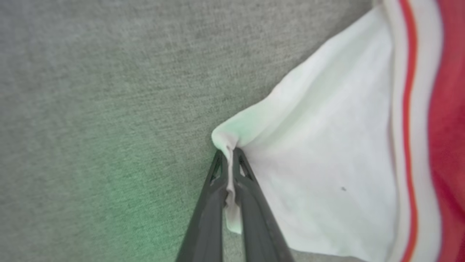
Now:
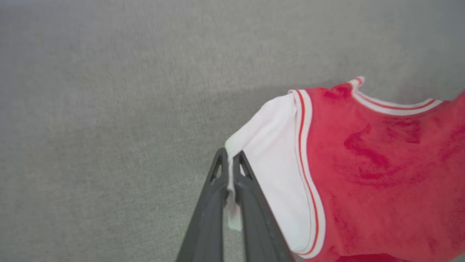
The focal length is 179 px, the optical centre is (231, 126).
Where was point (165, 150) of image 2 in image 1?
[106, 109]
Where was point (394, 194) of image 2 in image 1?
out of view
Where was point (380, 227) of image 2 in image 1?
out of view
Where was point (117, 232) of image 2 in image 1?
[53, 240]
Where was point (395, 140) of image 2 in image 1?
out of view
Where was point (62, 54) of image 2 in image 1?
out of view
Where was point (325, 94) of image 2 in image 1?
out of view
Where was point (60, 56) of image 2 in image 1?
out of view
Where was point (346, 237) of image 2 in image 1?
out of view
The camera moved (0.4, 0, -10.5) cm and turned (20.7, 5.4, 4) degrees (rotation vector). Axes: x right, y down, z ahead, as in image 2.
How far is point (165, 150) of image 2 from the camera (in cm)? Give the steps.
In image 1: (106, 109)
Lens distortion: small
Corrected for the turn = (106, 109) rotated by (-20.7, -5.4, -4) degrees = (74, 187)
Parallax in x = 74 - 165 = -91 px
Pixels from centre = 74 - 231 = -157 px
Depth = (focal length · move right - pixels from centre · move ahead) / parallax = (179 · 0.4 - (-157) · (-10.5)) / (-91) = (71.6 - 1648.5) / (-91) = -1576.9 / (-91) = 17.3 cm
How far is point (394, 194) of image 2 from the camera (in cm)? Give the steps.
In image 1: out of view, so can't triangulate
Depth by eye ≈ 18.6 cm
